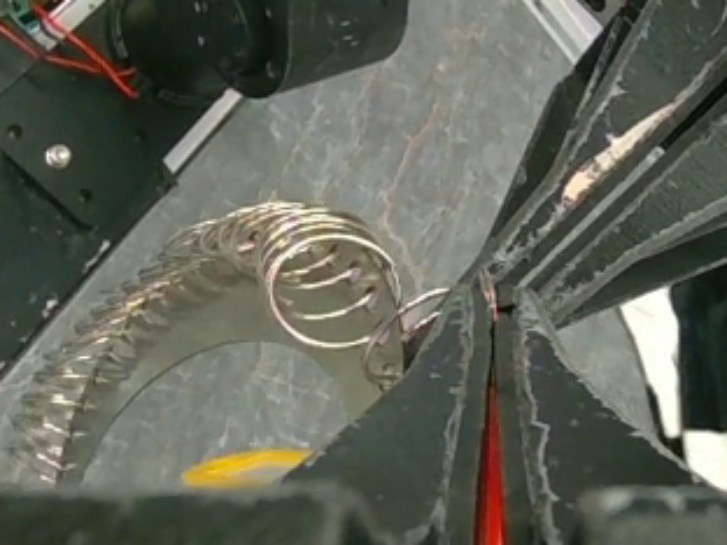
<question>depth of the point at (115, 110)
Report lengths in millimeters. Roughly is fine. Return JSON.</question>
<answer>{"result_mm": 482}</answer>
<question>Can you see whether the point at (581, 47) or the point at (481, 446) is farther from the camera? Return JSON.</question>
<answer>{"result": "point at (581, 47)"}</answer>
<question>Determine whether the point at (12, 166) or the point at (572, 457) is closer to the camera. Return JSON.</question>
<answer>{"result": "point at (572, 457)"}</answer>
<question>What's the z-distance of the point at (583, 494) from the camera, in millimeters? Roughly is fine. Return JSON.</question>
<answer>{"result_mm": 75}</answer>
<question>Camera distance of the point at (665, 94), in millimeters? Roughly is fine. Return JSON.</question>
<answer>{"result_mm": 150}</answer>
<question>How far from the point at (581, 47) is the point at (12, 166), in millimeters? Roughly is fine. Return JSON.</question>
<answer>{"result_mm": 429}</answer>
